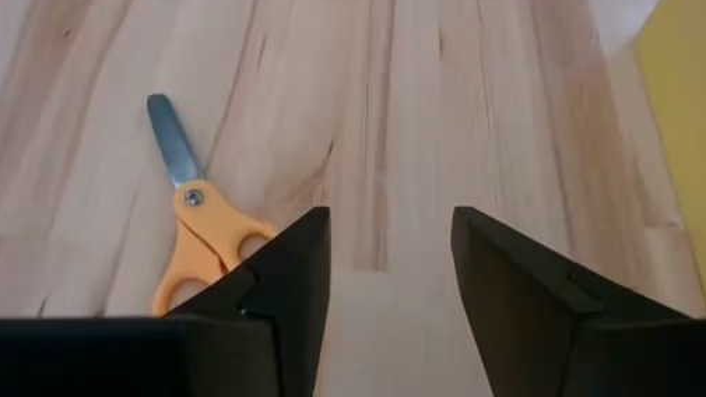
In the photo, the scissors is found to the left of the gripper.
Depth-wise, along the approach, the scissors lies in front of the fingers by 0.057 meters.
